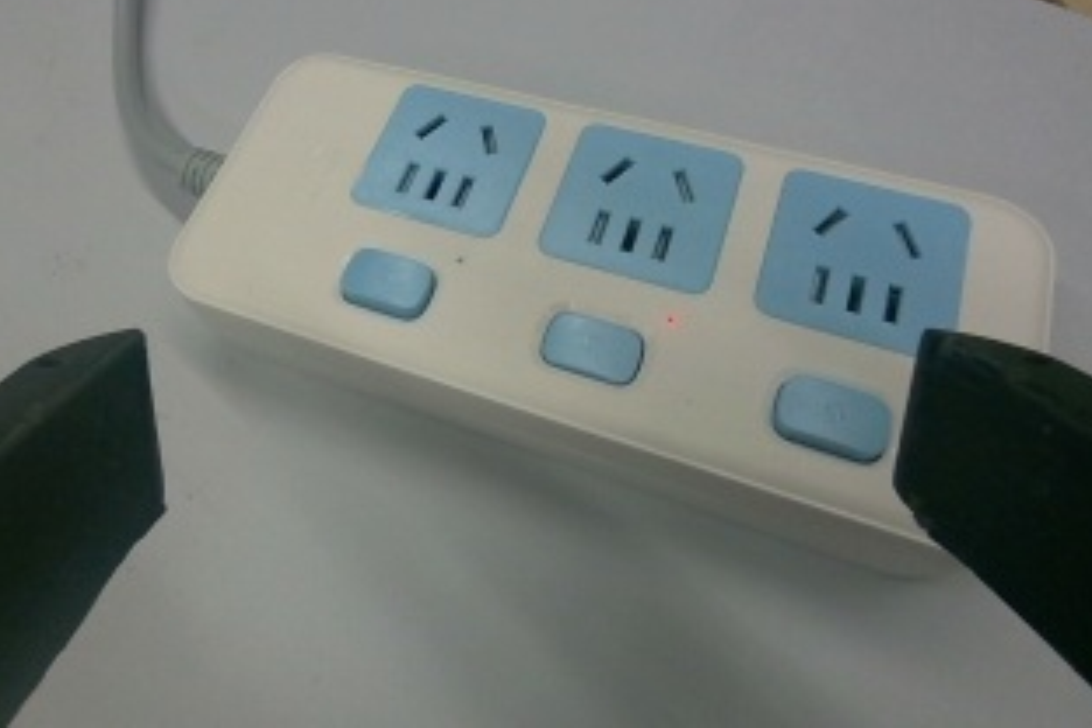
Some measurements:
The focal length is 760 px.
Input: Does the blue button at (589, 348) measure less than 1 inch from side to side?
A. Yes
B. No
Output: A
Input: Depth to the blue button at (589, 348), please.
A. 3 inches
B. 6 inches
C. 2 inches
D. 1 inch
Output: B
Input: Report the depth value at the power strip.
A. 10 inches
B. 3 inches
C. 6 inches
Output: C
